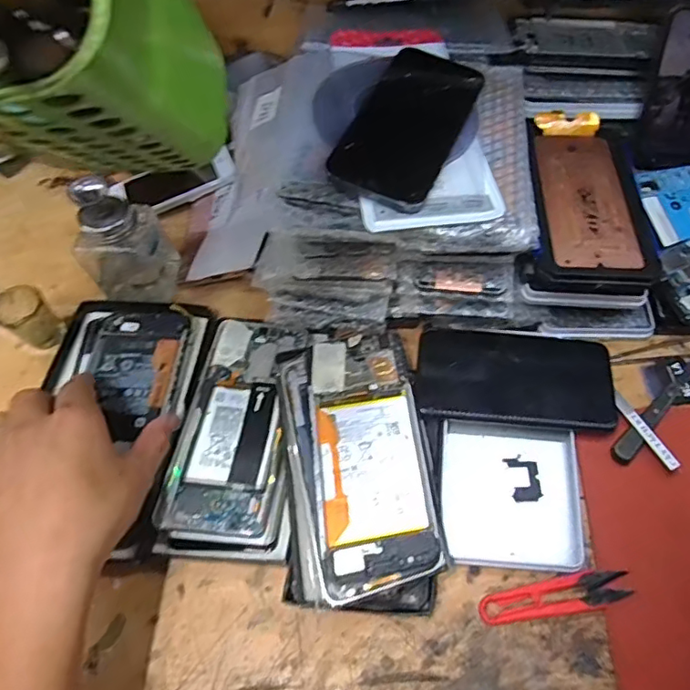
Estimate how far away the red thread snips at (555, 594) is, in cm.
37.2
